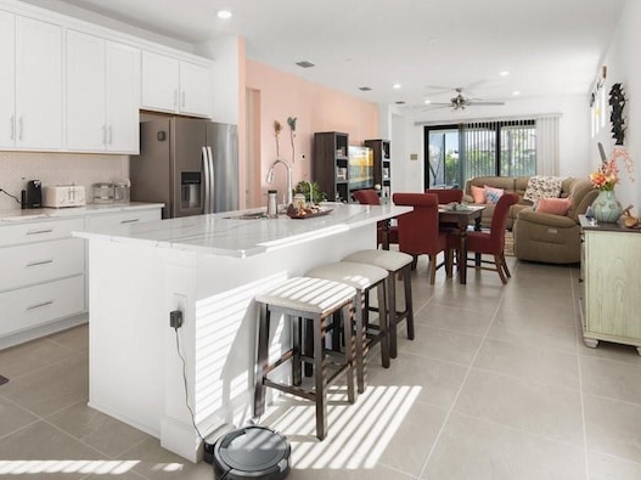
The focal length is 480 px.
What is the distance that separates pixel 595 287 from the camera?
336cm

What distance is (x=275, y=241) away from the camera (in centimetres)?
195

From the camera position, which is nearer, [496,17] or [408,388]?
[408,388]

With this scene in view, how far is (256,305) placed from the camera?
7.75 ft

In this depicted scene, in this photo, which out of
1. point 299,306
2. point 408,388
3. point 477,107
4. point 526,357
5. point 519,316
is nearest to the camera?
point 299,306

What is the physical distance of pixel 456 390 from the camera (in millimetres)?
2689

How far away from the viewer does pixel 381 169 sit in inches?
372

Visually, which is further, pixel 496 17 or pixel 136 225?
pixel 496 17

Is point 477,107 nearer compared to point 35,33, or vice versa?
point 35,33

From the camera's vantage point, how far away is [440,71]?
698 cm

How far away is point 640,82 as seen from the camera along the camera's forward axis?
3697mm

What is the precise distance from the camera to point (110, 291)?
222cm

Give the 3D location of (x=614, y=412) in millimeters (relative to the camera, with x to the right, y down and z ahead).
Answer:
(1457, 858, 2474)

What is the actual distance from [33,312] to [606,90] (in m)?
6.52

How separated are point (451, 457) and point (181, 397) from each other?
1158mm

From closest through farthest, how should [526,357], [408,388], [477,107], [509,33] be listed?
[408,388] < [526,357] < [509,33] < [477,107]

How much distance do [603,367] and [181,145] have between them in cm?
370

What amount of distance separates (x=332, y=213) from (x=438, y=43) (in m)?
3.28

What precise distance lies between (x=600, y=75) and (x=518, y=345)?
5103mm

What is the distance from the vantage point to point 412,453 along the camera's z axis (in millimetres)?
2069

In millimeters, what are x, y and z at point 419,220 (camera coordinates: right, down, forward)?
(1031, -205, 5131)

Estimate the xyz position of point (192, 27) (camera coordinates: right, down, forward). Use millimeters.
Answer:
(-1285, -2137, 4761)

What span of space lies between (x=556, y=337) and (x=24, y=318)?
383 centimetres
